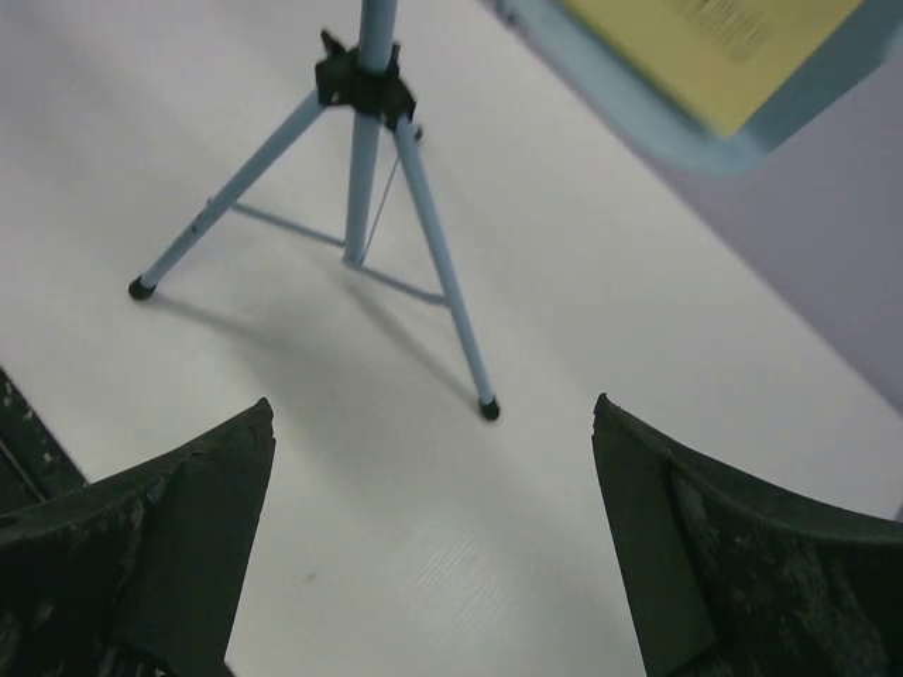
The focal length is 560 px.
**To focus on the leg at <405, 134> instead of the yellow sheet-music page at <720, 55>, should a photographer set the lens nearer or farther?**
farther

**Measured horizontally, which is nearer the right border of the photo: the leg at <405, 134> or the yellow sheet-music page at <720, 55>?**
the yellow sheet-music page

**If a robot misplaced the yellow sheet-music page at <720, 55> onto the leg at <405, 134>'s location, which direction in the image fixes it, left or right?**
right

